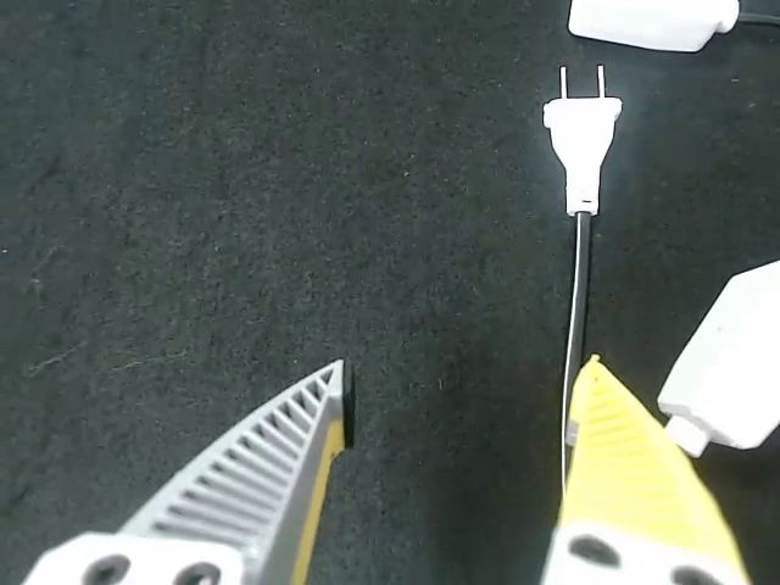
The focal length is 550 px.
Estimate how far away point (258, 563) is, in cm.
7.3
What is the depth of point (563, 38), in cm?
20.6
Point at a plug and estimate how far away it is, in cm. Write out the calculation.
Location: (580, 122)
Edge pixels: (551, 140), (612, 140)
Size in the image = 612 - 551 = 61 px
Real size ~ 2.0 cm
Depth = focal length * real size / size in the image = 550 * 2.0 / 61 = 18.0 cm
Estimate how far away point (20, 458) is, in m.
0.173
